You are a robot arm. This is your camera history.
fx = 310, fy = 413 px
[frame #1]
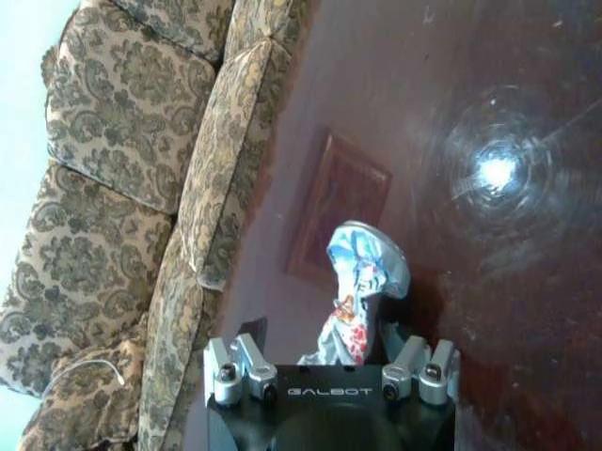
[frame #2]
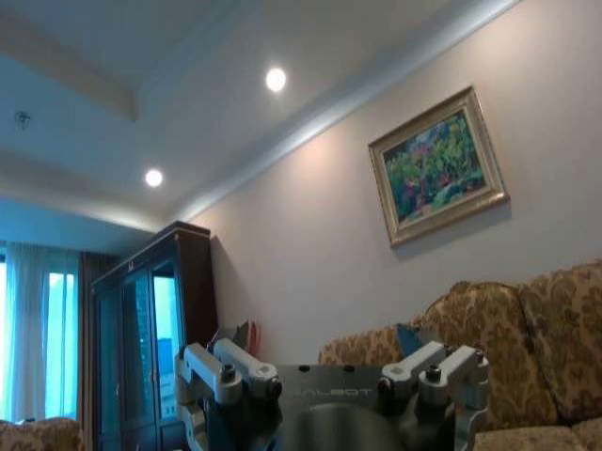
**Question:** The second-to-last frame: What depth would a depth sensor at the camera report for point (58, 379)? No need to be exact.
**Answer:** 110 cm.

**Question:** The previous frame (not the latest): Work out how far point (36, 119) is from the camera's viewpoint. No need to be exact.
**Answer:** 133 cm.

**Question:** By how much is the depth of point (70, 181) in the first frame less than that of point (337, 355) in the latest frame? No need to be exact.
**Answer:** 83 cm.

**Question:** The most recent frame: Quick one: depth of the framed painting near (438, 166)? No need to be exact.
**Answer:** 216 cm.

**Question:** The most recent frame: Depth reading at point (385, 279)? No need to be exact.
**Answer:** 225 cm.

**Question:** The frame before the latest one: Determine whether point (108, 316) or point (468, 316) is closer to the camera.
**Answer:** Point (468, 316).

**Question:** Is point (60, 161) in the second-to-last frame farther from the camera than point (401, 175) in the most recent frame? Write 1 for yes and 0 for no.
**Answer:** 0

